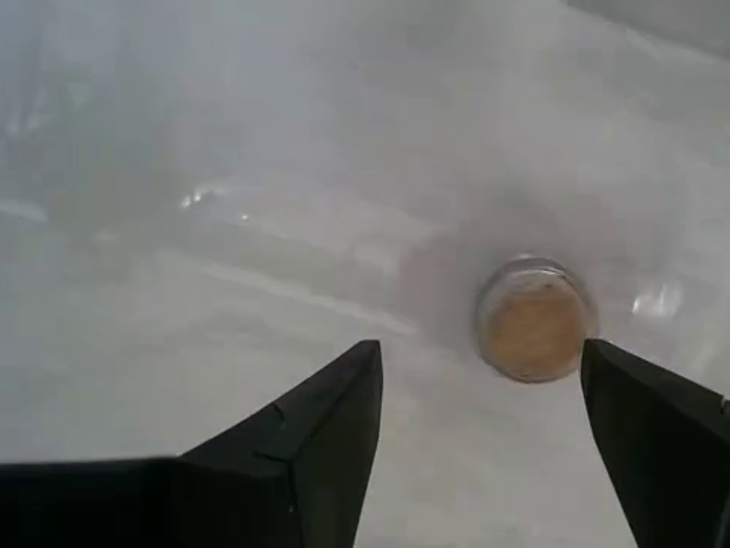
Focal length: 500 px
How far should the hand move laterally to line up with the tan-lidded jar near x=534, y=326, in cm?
1.9 cm right
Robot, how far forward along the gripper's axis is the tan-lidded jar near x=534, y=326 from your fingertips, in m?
0.045 m
